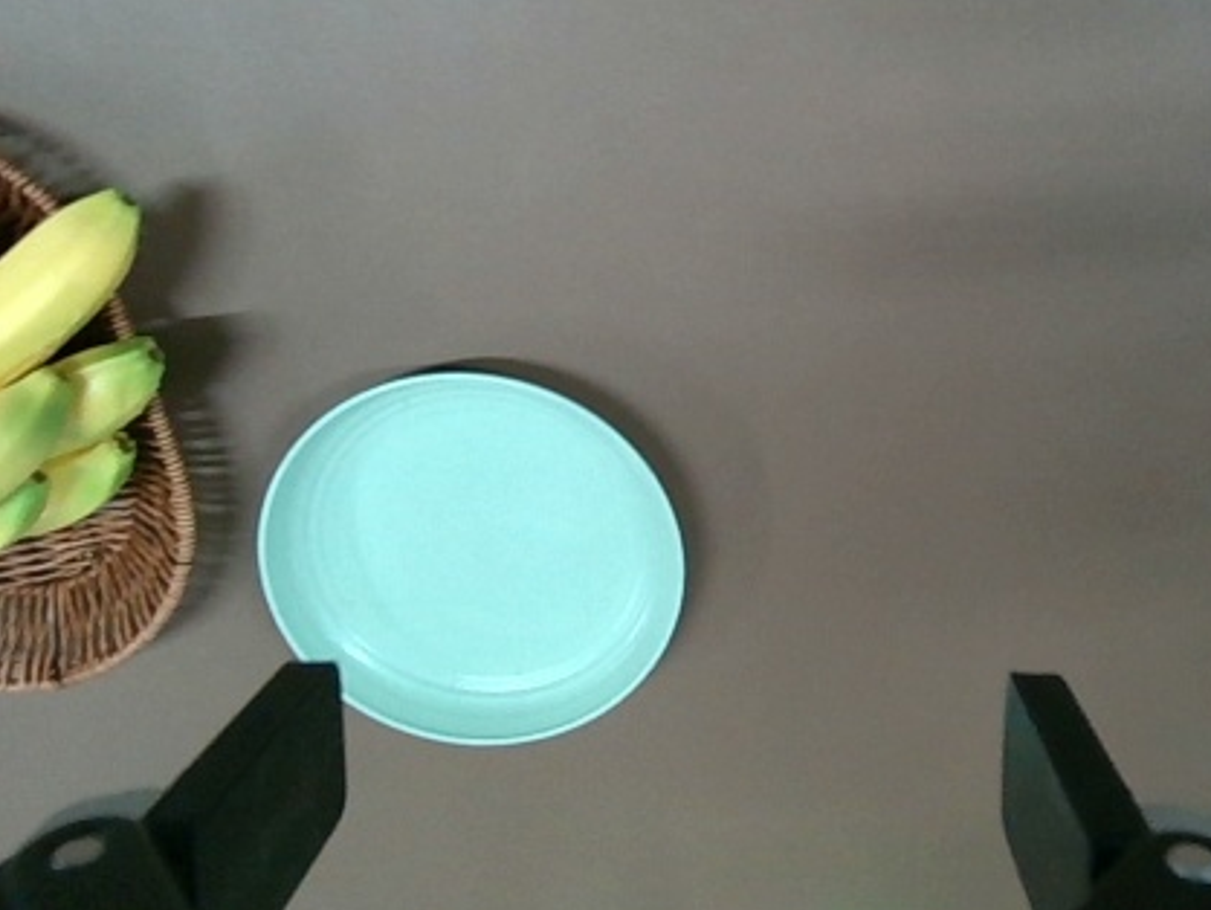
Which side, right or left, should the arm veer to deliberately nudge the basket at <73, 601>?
left
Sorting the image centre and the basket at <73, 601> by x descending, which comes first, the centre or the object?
the centre
